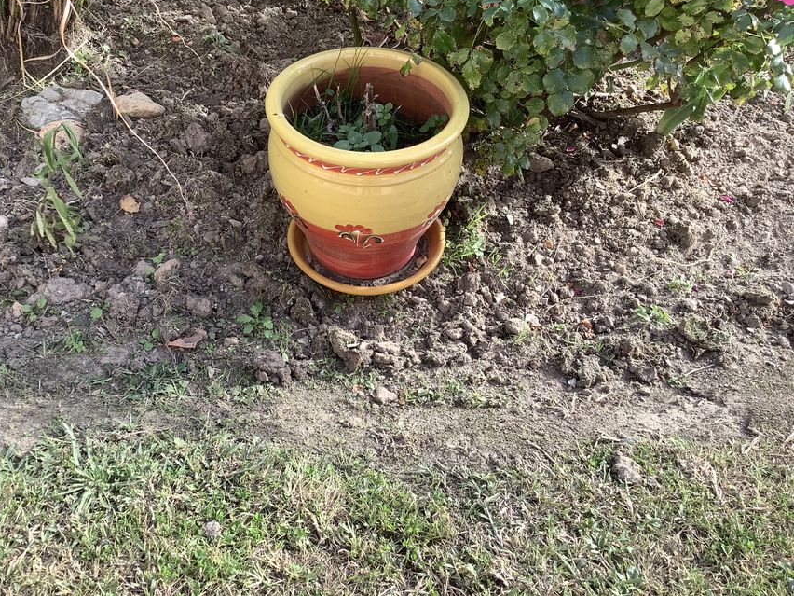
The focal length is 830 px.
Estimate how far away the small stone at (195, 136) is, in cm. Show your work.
Edges: (195, 122), (195, 154)
Actual span ~ 8.0 cm
Span in pixels = 154 - 122 = 32 px
Distance = focal length * actual span / span in pixels = 830 * 8.0 / 32 = 207.5 cm
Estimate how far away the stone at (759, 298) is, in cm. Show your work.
Edges: (743, 298), (776, 297)
Actual span ~ 6.2 cm
Span in pixels = sqrt((776 - 743)**2 + (298 - 297)**2) = 33 px
Distance = focal length * actual span / span in pixels = 830 * 6.2 / 33 = 155.9 cm
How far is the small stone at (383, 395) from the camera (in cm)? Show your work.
Edges: (371, 395), (397, 395)
Actual span ~ 4.4 cm
Span in pixels = 397 - 371 = 26 px
Distance = focal length * actual span / span in pixels = 830 * 4.4 / 26 = 140.5 cm
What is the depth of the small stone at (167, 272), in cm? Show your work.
Edges: (175, 258), (156, 284)
Actual span ~ 6.3 cm
Span in pixels = sqrt((175 - 156)**2 + (284 - 258)**2) = 32 px
Distance = focal length * actual span / span in pixels = 830 * 6.3 / 32 = 163.4 cm
